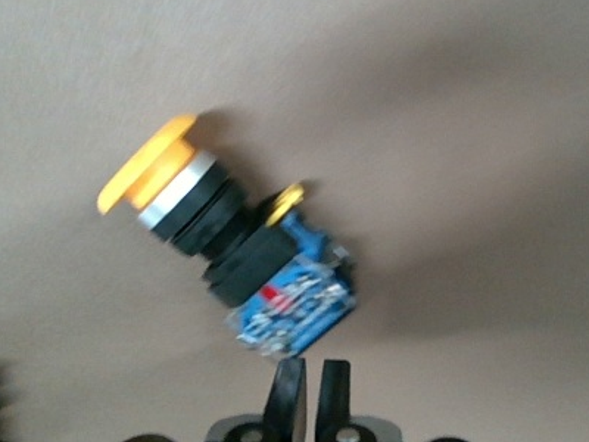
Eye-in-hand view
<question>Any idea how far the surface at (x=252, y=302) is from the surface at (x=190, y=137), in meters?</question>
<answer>0.058 meters</answer>
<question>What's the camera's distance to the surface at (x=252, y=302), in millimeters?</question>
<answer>170 millimeters</answer>
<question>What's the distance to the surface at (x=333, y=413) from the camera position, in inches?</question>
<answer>5.2 inches</answer>
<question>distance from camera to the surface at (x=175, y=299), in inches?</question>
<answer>8.2 inches</answer>
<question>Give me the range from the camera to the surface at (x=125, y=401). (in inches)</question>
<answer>8.9 inches</answer>
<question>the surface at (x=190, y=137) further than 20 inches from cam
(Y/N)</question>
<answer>N</answer>
